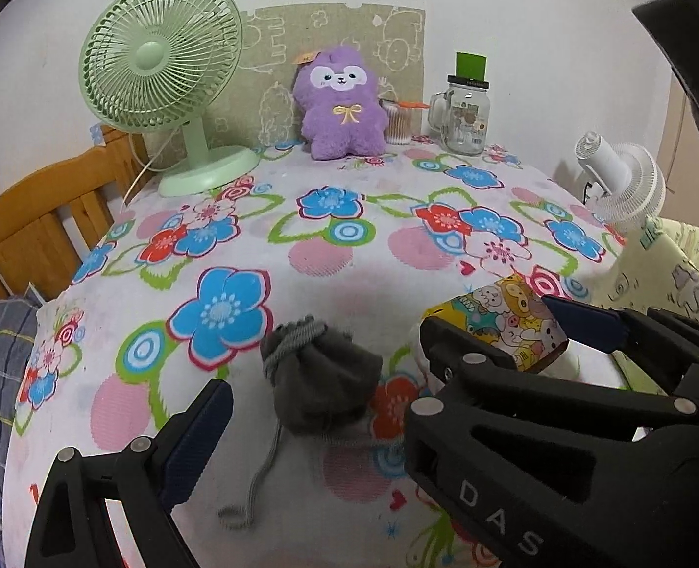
> The spot at (x=485, y=281) — depth?
About 0.225 m
> The spot at (x=332, y=288) — depth?
About 0.222 m
> The spot at (x=248, y=494) — depth?
About 0.113 m
> The spot at (x=374, y=113) — depth?
About 0.421 m
